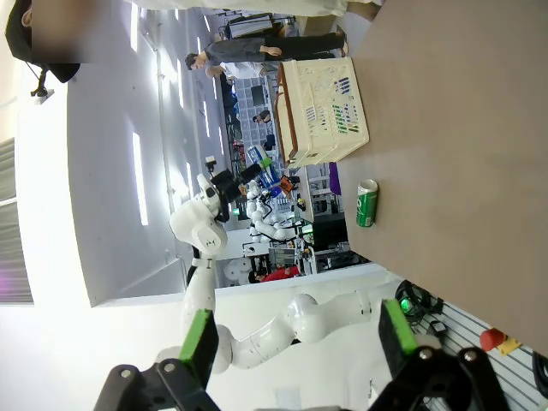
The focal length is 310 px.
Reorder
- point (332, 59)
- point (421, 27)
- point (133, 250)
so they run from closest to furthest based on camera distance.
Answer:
point (421, 27) < point (332, 59) < point (133, 250)

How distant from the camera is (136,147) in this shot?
2974 millimetres

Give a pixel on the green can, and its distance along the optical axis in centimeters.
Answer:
(367, 203), 79.6 centimeters

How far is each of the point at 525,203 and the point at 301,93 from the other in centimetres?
61.4

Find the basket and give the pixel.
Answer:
(321, 110)

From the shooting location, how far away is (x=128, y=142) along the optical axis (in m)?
2.791

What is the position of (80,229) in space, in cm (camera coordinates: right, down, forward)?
(-139.2, 11.8, 191.2)

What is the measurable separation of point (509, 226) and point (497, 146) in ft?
0.338

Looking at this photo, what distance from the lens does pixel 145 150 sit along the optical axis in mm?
3194

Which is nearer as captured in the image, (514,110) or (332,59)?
(514,110)

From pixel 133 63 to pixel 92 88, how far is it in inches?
39.58

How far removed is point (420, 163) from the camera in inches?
21.04

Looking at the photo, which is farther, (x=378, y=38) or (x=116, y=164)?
(x=116, y=164)

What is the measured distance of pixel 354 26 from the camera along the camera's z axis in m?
2.672

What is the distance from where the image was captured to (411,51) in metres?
0.466

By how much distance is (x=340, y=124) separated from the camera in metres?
0.775

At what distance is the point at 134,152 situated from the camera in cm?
289.0

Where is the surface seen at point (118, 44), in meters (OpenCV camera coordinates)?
(-1.656, -1.794, 2.631)

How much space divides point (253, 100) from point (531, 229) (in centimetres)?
562.3
